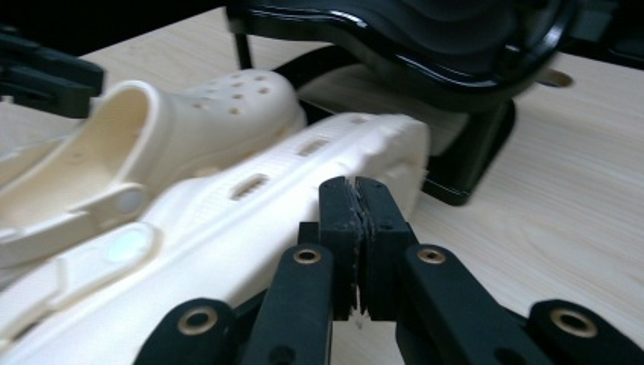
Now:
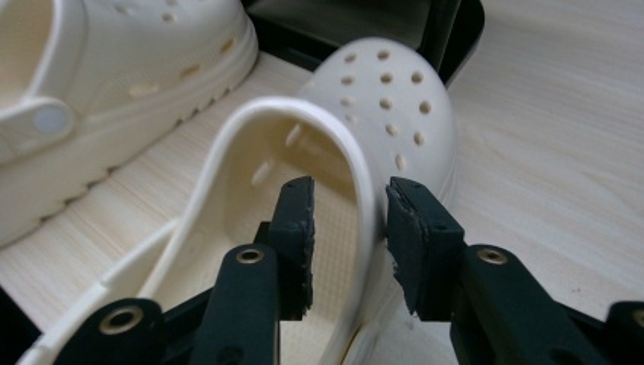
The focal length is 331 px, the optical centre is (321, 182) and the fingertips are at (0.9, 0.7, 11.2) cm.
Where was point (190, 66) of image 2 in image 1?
[248, 151]
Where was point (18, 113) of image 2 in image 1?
[105, 197]
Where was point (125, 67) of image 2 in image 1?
[192, 153]
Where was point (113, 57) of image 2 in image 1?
[184, 144]
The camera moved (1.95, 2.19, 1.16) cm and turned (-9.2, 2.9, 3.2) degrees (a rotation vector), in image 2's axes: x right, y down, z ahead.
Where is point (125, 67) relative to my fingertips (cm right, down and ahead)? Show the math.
In image 1: (192, 153)
Lens distortion: small
With the camera's turn undone = (192, 153) rotated by (9.2, -2.9, -3.2) degrees = (166, 105)
Disparity in x = 166 - 125 = 41 px
Pixels from centre = 166 - 321 = -155 px
Depth = (focal length * move right - pixels from centre * move ahead) / disparity = (331 * 1.95 - (-155) * 1.16) / 41 = (645.45 - (-179.8)) / 41 = 825.25 / 41 = 20.1 cm
Right of the camera = (x - centre x) * depth / focal length = (125 - 321) * 20.1 / 331 = -11.9 cm
Down from the camera = (y - centre y) * depth / focal length = (67 - 182) * 20.1 / 331 = -7.0 cm
From the fingertips = (right, down, depth) - fingertips = (-11.9, -7.0, 20.1) - (0.9, 0.7, 11.2) = (-12.8, -7.7, 8.9) cm
Between the fingers? no
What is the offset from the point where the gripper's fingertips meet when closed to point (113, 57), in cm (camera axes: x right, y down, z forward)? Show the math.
In image 1: (184, 144)
Lens distortion: small
With the camera's turn undone = (184, 144) rotated by (9.2, -2.9, -3.2) degrees = (156, 96)
Disparity in x = 156 - 113 = 43 px
Pixels from centre = 156 - 321 = -165 px
Depth = (focal length * move right - pixels from centre * move ahead) / disparity = (331 * 1.95 - (-165) * 1.16) / 43 = (645.45 - (-191.4)) / 43 = 836.85 / 43 = 19.5 cm
Right of the camera = (x - centre x) * depth / focal length = (113 - 321) * 19.5 / 331 = -12.3 cm
Down from the camera = (y - centre y) * depth / focal length = (57 - 182) * 19.5 / 331 = -7.4 cm
From the fingertips = (right, down, depth) - fingertips = (-12.3, -7.4, 19.5) - (0.9, 0.7, 11.2) = (-13.2, -8.1, 8.3) cm
Between the fingers? no
